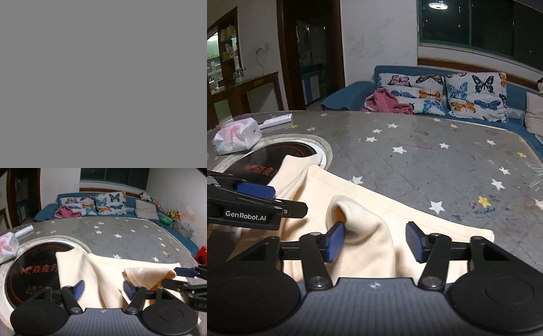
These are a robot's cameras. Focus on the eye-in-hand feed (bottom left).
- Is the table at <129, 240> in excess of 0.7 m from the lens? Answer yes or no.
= no
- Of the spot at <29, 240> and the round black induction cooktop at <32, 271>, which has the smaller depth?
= round black induction cooktop at <32, 271>
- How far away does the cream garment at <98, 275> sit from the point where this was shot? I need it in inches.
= 7.1
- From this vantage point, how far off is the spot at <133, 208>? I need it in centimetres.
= 178.5
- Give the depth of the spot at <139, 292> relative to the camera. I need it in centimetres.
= 8.4
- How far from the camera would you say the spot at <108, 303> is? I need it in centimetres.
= 13.5
